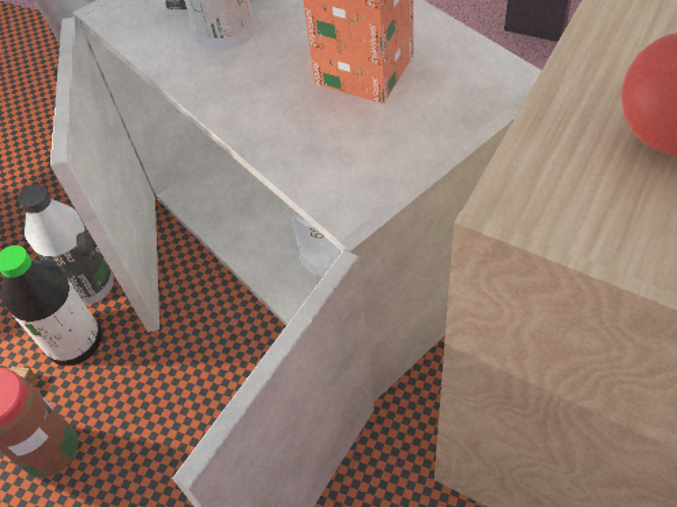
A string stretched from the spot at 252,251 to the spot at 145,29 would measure 31 centimeters.
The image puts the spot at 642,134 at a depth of 41 centimeters.
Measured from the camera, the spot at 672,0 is 51 centimeters away.
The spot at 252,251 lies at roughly 96 centimeters from the camera.
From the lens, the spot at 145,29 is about 76 centimeters away.
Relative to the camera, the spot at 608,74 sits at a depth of 47 centimeters.
